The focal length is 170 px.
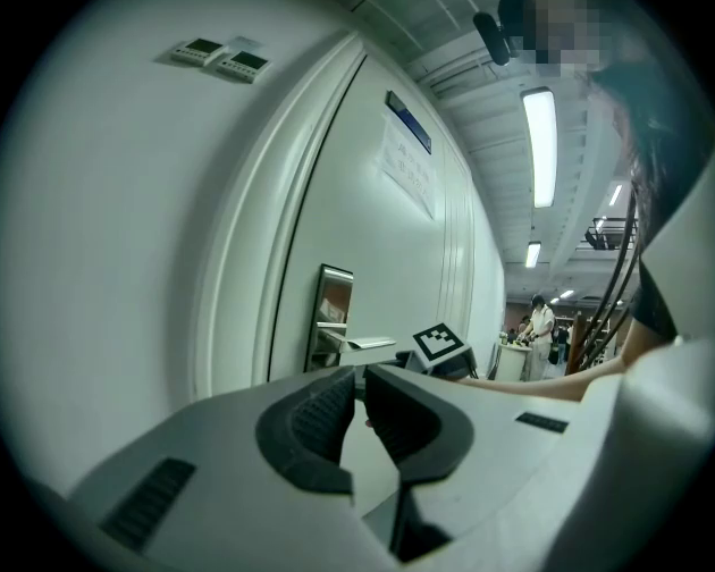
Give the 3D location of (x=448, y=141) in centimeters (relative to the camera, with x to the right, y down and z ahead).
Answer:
(52.1, -82.9, 72.8)

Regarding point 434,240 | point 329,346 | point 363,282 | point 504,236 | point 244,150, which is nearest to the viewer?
point 244,150

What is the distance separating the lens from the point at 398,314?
442 millimetres

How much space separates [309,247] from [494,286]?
227.3 cm

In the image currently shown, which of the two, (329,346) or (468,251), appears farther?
(468,251)

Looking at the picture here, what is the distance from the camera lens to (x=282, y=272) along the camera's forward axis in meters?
0.25

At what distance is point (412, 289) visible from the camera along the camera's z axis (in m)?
0.48

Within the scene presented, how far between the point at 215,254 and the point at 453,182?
99.5 centimetres

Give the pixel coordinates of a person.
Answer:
(543, 325)

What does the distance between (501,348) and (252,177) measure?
3135 mm

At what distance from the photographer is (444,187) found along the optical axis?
25.22 inches

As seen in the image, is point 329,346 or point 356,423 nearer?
point 329,346

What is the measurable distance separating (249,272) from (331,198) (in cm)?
19.8

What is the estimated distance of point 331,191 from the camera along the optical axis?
0.968 feet

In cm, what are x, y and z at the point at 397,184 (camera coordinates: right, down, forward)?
(11.0, -27.9, 42.1)

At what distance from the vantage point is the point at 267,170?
204mm

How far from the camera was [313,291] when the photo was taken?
11.12 inches

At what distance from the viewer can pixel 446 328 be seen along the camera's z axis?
21.5cm
